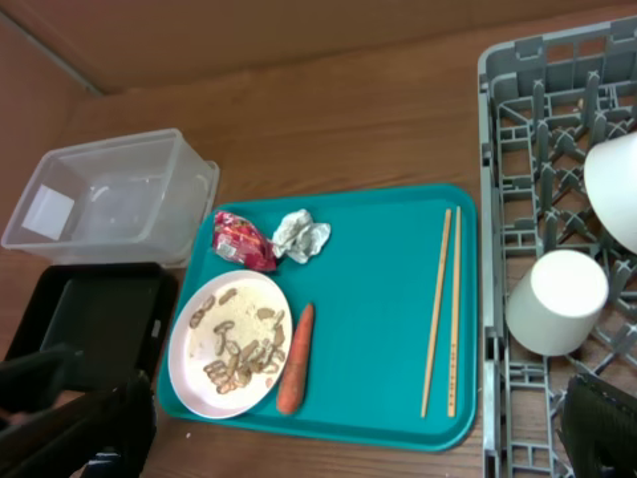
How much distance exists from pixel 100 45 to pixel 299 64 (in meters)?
0.424

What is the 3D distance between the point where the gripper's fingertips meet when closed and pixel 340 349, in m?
0.425

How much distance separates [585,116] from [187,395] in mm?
586

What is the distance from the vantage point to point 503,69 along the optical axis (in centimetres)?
48.8

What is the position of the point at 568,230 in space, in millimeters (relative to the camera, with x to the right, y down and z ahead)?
(266, -9, 435)

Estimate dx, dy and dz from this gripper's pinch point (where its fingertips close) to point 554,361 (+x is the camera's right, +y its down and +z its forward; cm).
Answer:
(22.1, 8.5, 30.4)

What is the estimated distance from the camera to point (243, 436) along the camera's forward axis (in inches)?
20.54

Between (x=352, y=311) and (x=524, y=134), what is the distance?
0.997 ft

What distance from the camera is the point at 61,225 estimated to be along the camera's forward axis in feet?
2.633

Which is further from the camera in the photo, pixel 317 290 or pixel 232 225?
pixel 232 225

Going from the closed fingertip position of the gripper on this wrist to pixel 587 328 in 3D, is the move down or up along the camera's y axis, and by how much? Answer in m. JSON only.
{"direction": "down", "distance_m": 0.037}

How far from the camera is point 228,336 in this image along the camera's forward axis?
1.892 feet

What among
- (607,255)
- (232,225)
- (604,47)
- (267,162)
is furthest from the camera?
(267,162)

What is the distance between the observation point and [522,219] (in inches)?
17.99

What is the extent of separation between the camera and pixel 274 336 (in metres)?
0.543

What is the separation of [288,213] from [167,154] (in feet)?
0.778

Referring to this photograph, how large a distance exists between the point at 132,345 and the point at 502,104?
61.5cm

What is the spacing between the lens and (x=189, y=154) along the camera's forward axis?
0.665m

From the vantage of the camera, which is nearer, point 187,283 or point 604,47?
point 604,47

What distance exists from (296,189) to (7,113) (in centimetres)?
66.5

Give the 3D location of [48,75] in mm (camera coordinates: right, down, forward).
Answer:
(-581, -355, 979)

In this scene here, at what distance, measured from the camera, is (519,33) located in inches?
23.22

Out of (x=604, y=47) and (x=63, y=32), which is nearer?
(x=604, y=47)

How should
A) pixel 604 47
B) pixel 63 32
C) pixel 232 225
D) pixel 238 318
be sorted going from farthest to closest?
pixel 63 32, pixel 232 225, pixel 238 318, pixel 604 47

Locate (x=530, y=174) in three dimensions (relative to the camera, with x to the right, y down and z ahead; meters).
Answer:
(0.245, -0.075, 0.477)

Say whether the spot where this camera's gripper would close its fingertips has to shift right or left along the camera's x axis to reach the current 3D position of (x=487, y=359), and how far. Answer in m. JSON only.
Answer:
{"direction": "right", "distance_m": 0.132}

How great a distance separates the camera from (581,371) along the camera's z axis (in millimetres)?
382
